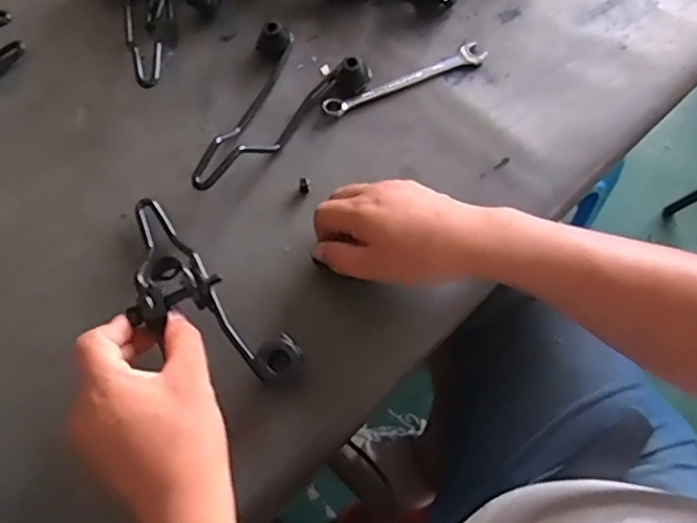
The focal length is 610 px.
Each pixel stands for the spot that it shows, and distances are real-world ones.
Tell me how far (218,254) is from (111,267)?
9.3 centimetres

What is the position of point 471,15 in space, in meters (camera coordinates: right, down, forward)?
(0.127, -0.255, 0.601)

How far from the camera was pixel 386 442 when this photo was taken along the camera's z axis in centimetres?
94.9

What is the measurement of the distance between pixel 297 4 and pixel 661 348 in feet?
1.507

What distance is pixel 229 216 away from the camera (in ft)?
1.696

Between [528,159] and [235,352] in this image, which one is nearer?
[235,352]

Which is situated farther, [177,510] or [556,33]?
[556,33]

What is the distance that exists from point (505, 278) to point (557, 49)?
29.8cm

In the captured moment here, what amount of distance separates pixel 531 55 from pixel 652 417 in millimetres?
354

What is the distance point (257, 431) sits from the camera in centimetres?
45.2

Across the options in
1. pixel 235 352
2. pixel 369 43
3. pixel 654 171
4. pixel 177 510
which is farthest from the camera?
pixel 654 171

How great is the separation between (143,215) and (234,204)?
0.251ft

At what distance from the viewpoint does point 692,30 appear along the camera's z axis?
59.3 cm

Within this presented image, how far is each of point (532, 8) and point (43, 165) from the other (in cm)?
50.6

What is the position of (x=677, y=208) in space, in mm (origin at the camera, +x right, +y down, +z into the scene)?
(696, -120, 1303)

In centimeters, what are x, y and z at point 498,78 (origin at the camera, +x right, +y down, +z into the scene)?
(14.6, -18.0, 57.7)

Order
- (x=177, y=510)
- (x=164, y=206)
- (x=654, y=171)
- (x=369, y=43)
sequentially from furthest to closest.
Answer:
(x=654, y=171) > (x=369, y=43) > (x=164, y=206) > (x=177, y=510)

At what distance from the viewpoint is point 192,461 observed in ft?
1.256

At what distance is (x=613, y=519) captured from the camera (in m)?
0.413

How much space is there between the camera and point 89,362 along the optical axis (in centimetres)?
39.3

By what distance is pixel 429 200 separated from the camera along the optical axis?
454 mm

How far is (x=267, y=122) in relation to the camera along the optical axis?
562 mm

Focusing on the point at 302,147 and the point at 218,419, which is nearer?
the point at 218,419
